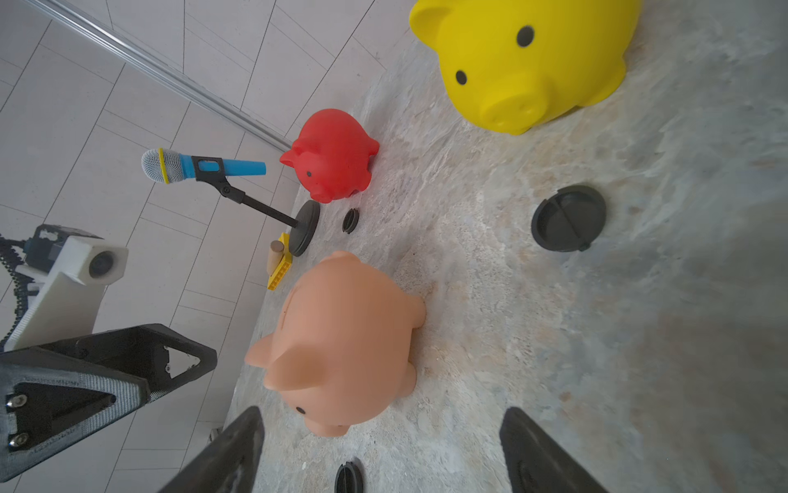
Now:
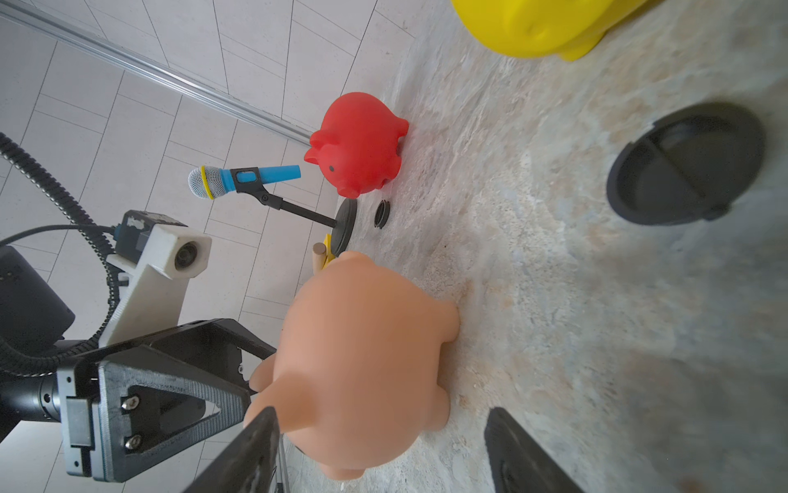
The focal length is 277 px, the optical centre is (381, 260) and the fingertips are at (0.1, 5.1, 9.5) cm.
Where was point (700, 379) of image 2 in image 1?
[573, 338]
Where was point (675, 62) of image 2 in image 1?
[570, 156]
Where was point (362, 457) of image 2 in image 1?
[350, 415]
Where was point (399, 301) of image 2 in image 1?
[388, 292]
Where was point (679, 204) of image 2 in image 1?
[568, 240]
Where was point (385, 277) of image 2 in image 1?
[373, 274]
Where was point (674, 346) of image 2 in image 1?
[562, 320]
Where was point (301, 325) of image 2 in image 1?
[305, 308]
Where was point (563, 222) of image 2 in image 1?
[503, 244]
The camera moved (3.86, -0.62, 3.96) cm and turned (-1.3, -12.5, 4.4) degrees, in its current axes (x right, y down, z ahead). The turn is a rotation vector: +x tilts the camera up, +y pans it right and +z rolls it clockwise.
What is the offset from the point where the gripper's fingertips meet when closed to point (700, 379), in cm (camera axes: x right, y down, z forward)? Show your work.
Same point in image 1: (573, 338)
Lens distortion: small
With the camera's turn undone = (573, 338) rotated by (1.3, 12.5, -4.4) degrees = (686, 326)
Disparity in y = 326 - 379 = -53 px
Pixels from centre = 326 - 260 = 66 px
Depth = (focal length * move down - pixels from centre * move ahead) / disparity = (277 * (-0.62) - 66 * 3.96) / (-53) = (-171.74 - 261.36) / (-53) = -433.1 / (-53) = 8.2 cm
Right of the camera ≈ 9.5 cm
Down from the camera ≈ 3.2 cm
From the fingertips = (right, down, depth) - fingertips = (9.5, 3.2, 8.2) - (0.1, 5.1, 9.5) = (9.4, -1.9, -1.3) cm
Would the fingertips close on that exact spot? no
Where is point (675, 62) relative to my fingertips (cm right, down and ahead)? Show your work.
Same point in image 1: (570, 156)
Lens distortion: small
With the camera's turn undone = (570, 156) rotated by (1.3, 12.5, -4.4) degrees = (667, 107)
Disparity in y = 107 - 62 = 45 px
Pixels from centre = 107 - 260 = -153 px
Depth = (focal length * move down - pixels from centre * move ahead) / disparity = (277 * (-0.62) - (-153) * 3.96) / 45 = (-171.74 - (-605.88)) / 45 = 434.14 / 45 = 9.6 cm
Right of the camera ≈ 10.2 cm
Down from the camera ≈ -6.4 cm
From the fingertips = (right, down, depth) - fingertips = (10.2, -6.4, 9.6) - (0.1, 5.1, 9.5) = (10.1, -11.5, 0.1) cm
Would the fingertips close on that exact spot? no
